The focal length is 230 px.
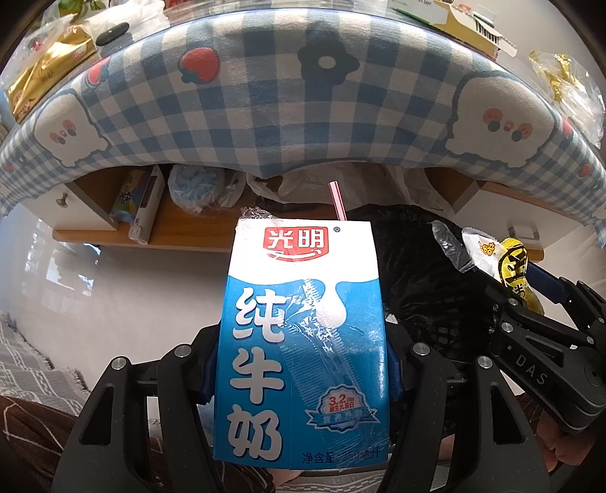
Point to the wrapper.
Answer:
(489, 250)

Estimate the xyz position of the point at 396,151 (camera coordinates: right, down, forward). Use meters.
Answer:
(0.067, -0.069, 0.144)

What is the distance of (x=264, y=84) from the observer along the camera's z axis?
0.098 metres

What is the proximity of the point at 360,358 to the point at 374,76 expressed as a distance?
0.129 m

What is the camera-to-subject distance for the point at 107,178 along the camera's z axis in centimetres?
30.1

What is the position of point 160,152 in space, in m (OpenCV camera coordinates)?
(-0.104, -0.072, 0.140)

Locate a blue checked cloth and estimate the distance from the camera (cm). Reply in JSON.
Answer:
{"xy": [264, 95], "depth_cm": 10.3}

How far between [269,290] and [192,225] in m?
0.320

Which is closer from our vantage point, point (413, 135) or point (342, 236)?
point (342, 236)

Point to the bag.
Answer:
[417, 266]

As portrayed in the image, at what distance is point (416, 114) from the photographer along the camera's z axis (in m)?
0.110

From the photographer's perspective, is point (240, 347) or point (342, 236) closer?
point (240, 347)

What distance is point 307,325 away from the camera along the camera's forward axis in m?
0.083

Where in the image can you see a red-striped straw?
[337, 201]

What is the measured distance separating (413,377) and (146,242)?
0.412m

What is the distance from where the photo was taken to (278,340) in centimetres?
7.9

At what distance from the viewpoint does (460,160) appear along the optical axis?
138mm

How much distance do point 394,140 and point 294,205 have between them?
0.214 metres

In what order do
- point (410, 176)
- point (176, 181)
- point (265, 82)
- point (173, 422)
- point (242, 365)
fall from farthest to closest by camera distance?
1. point (176, 181)
2. point (410, 176)
3. point (265, 82)
4. point (242, 365)
5. point (173, 422)

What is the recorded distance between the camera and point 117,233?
1.138ft

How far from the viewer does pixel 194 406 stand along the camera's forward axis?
52 millimetres
